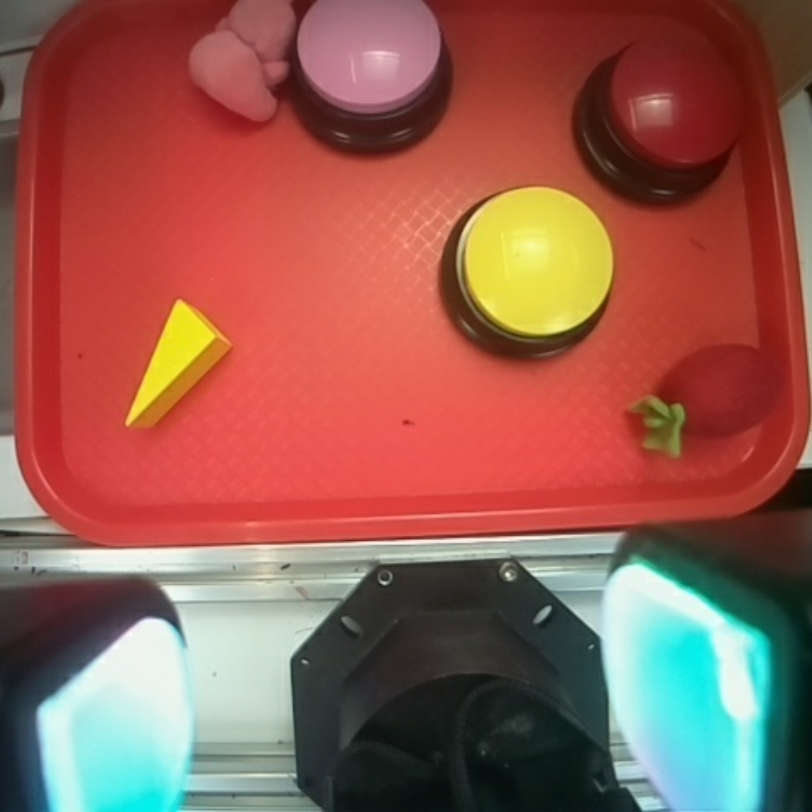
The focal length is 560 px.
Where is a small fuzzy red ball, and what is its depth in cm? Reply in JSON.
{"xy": [721, 386], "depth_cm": 25.8}
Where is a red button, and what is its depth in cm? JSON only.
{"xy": [674, 105], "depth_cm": 26.9}
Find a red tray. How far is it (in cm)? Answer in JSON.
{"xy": [330, 489], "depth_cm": 29.1}
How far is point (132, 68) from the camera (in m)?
0.300
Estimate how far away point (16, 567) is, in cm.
28.5
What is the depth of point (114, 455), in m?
0.289
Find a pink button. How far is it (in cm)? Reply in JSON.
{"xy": [374, 63], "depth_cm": 27.4}
